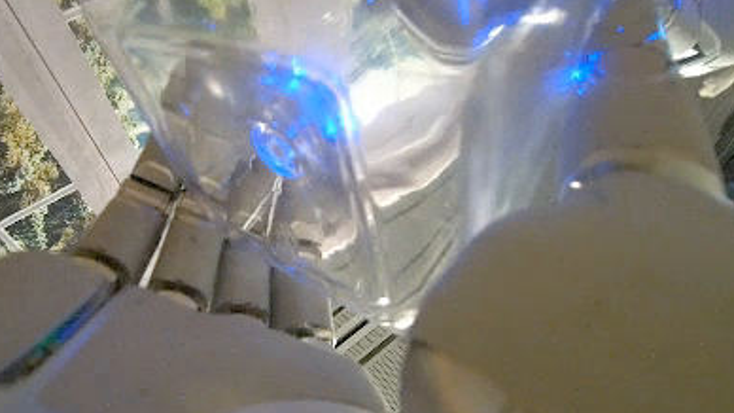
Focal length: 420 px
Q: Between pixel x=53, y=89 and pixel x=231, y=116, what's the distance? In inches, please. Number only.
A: 20.3
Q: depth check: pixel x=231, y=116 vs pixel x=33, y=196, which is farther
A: pixel x=33, y=196
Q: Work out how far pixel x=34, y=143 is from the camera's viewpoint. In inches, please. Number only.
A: 19.0
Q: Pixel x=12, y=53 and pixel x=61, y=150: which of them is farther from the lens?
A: pixel x=61, y=150
